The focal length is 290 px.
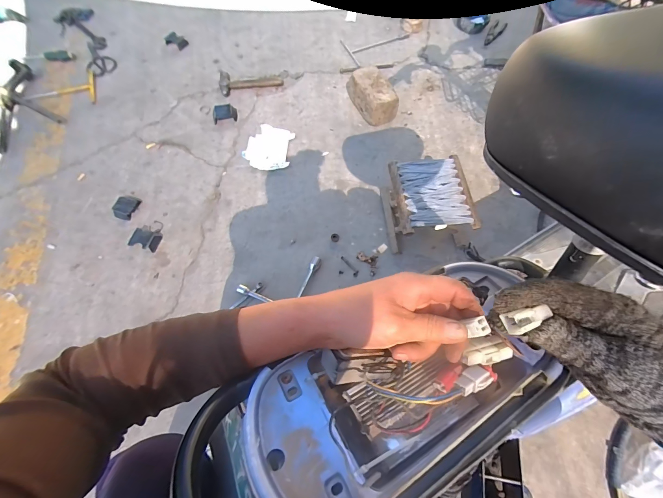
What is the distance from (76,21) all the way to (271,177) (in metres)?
1.337

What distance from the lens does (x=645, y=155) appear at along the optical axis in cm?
13.8

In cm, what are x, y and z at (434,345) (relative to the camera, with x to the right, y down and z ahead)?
(8.5, 8.0, 24.3)

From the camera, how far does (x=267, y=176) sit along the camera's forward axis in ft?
3.348

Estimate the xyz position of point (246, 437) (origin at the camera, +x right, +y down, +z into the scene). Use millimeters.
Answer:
(-67, 148, 231)

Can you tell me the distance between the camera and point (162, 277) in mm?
870

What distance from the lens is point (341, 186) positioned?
3.307 ft

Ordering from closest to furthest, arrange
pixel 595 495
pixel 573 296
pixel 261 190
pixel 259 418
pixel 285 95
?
pixel 573 296
pixel 259 418
pixel 595 495
pixel 261 190
pixel 285 95

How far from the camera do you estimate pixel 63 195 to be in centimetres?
95.7

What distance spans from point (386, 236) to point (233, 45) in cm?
109.6

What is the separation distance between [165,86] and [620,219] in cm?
152.9

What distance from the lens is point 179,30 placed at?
1.281 meters

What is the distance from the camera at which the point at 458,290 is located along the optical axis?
0.796 ft

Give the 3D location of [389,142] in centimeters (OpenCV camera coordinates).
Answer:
(21.5, -39.5, 108.3)

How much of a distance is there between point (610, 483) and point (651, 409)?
78.8 cm

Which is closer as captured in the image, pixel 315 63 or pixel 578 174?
pixel 578 174

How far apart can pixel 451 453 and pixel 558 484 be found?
72.7 centimetres

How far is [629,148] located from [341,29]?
4.905 ft

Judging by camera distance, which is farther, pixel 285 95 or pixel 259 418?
pixel 285 95

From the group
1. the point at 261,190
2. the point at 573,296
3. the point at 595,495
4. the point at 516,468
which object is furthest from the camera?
the point at 261,190

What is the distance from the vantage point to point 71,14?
1.391 metres

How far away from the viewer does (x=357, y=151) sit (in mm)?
1073
